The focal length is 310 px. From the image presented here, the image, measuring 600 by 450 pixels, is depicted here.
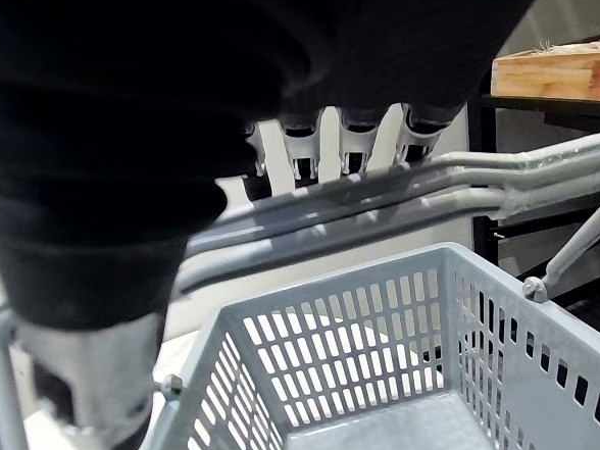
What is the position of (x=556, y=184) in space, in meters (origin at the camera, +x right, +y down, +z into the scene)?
(0.080, -0.013, 0.096)

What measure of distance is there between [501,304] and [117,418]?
9.19 inches

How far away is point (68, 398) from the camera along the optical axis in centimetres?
7.6

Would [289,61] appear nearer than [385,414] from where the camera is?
Yes

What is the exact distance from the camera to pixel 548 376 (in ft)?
0.575

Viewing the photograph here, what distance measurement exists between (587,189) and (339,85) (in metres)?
0.088

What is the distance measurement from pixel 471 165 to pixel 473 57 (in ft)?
0.110

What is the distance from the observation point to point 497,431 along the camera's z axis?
10.12 inches

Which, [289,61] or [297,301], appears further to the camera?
[297,301]

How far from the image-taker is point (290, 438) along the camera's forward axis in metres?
0.328

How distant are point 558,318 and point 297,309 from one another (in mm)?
196

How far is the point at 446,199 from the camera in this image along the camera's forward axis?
0.307 feet

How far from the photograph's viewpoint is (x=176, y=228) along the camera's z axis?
0.062 meters

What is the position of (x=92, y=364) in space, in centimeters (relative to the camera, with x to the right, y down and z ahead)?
(-5.0, 3.4, 7.2)

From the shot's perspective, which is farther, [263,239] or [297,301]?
[297,301]

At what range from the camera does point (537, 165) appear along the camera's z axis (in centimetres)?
9.3

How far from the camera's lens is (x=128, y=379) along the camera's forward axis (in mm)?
80

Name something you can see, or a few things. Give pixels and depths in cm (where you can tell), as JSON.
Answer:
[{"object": "basket", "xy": [341, 345], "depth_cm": 31.8}, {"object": "grey handle bars", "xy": [412, 191], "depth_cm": 9.2}, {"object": "wooden crate", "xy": [565, 75]}]
